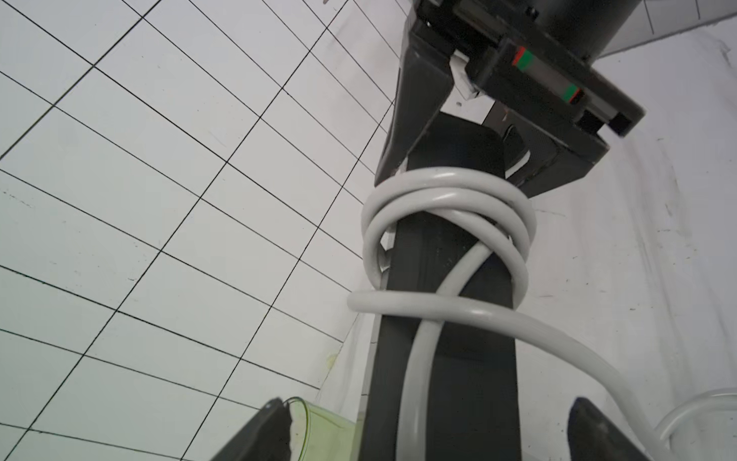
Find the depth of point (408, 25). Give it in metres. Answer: 0.129 metres or so.
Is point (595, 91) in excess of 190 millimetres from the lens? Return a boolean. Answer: false
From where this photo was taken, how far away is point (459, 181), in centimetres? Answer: It's roughly 11.9 centimetres from the lens.
